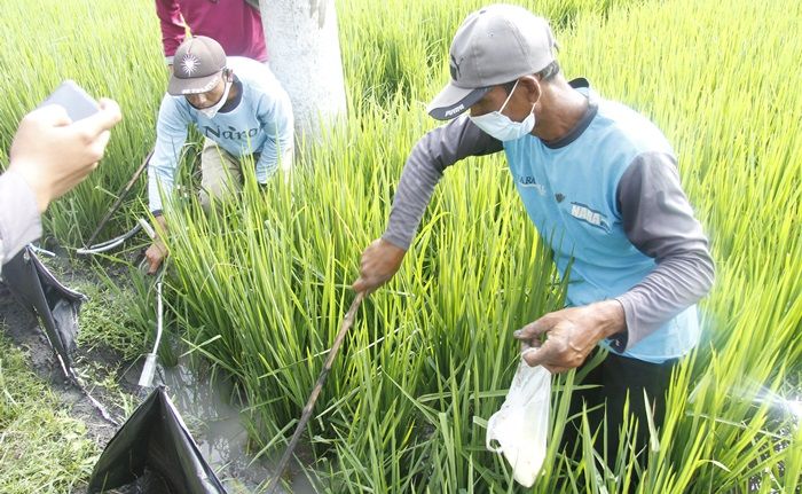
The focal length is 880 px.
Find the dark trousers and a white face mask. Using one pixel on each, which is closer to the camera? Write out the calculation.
Dark trousers: at (614, 399), depth ≈ 194.4 cm
White face mask: at (504, 123), depth ≈ 173.8 cm
Compare the depths: 173.8 < 194.4
Closer to the camera: white face mask
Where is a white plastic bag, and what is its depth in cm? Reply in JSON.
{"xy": [523, 423], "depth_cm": 167.1}
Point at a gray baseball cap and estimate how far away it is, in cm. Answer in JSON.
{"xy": [493, 55], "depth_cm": 166.9}
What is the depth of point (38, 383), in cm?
266.4
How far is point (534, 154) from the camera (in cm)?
184.2
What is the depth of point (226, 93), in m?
2.783
